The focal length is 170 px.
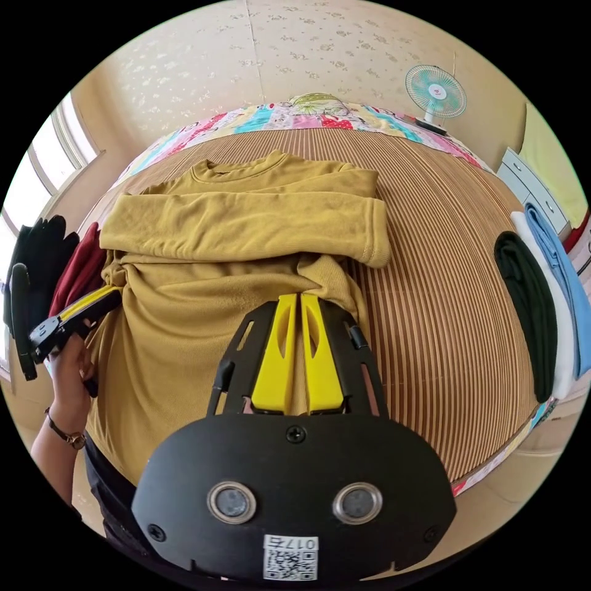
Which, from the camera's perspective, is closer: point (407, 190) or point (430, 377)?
point (430, 377)

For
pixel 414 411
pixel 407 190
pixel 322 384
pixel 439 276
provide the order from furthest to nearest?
pixel 407 190
pixel 439 276
pixel 414 411
pixel 322 384

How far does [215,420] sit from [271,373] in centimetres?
3.0

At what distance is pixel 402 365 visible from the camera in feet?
0.456

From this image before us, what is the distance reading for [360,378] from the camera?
0.223ft

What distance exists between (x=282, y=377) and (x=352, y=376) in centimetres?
3.0

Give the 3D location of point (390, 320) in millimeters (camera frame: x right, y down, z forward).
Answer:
(93, 18, 157)

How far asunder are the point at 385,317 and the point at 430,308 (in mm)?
61

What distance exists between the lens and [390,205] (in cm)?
22.6

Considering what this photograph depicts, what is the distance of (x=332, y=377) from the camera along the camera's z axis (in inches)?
2.72

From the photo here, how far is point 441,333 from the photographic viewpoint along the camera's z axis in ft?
0.480

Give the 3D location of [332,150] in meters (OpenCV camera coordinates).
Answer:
(0.087, -0.368, 0.320)

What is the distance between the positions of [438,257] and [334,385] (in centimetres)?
23.3

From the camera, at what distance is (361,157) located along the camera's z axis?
30.0 cm

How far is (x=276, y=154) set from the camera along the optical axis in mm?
258

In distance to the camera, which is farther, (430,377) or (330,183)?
(330,183)

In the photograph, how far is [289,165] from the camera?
0.254 meters

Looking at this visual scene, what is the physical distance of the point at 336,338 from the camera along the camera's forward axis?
8.6 centimetres

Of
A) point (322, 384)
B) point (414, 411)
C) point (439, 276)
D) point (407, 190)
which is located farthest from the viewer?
point (407, 190)

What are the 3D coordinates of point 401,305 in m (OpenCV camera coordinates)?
(0.110, 0.003, 0.162)

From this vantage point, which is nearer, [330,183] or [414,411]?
[414,411]

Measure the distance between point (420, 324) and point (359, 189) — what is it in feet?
0.610

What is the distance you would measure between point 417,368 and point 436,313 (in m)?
0.068
